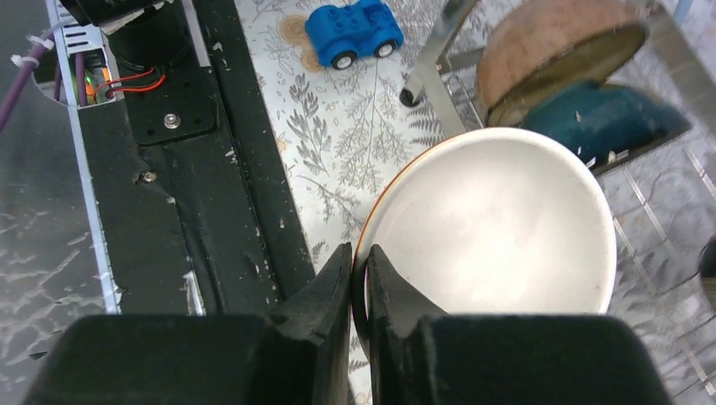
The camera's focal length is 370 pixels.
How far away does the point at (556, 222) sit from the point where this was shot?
16.5 cm
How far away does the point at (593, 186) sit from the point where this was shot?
14.8 cm
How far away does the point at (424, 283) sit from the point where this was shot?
17.3 cm
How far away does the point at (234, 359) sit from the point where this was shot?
3.1 cm
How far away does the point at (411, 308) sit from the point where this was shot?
8.2 cm
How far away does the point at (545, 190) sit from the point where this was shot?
16.0 cm
